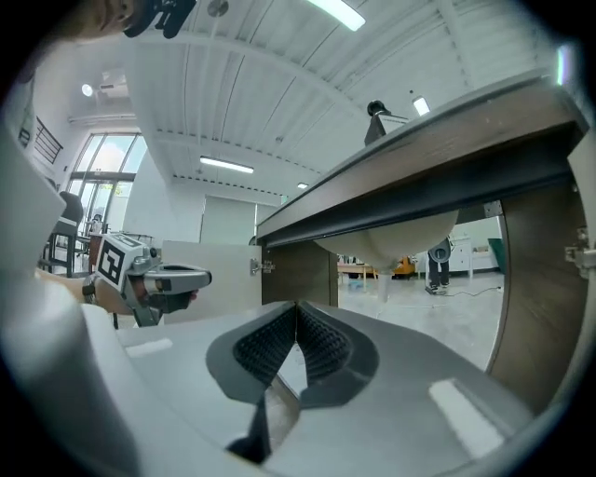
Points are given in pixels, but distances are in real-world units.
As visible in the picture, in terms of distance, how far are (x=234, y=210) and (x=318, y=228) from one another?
4979mm

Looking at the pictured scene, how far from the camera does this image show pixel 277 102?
1756mm

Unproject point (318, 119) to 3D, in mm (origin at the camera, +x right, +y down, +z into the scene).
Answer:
(387, -2042, 2106)

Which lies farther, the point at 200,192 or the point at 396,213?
the point at 200,192

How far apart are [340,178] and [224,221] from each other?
16.095 ft

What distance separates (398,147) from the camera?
5.47 inches

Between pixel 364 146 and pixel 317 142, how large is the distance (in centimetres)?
109.3

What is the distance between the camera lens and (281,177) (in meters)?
4.129

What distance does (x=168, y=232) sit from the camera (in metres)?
3.313

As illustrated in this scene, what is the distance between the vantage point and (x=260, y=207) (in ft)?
16.934

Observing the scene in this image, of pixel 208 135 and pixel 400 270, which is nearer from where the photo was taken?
pixel 208 135

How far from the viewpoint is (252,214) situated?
4.997 m

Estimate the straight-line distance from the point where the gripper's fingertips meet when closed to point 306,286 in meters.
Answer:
0.605

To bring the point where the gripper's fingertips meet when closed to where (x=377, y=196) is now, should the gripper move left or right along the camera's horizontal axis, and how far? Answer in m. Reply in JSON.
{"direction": "right", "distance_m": 0.117}

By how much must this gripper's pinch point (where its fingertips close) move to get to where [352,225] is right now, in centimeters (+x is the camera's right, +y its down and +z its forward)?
(9.8, -6.6, 11.6)

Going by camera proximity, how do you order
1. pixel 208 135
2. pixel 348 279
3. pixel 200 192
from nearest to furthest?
1. pixel 208 135
2. pixel 348 279
3. pixel 200 192

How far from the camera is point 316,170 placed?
3.687 m

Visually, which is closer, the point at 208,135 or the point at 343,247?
the point at 343,247

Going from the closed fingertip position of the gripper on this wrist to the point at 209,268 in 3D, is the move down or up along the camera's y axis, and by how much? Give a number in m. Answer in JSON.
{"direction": "down", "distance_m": 0.072}

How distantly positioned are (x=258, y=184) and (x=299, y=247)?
4.398 m

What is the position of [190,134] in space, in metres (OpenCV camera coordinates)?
(-2.187, -2.025, 2.104)

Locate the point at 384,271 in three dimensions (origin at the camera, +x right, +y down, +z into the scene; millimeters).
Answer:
(258, 113, 373)

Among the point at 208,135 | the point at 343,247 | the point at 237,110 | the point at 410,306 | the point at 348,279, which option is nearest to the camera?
the point at 343,247

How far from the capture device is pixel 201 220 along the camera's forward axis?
3.950 metres

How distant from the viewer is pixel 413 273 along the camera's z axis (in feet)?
9.427

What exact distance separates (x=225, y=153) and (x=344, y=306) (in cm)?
351.8

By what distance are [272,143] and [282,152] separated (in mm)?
340
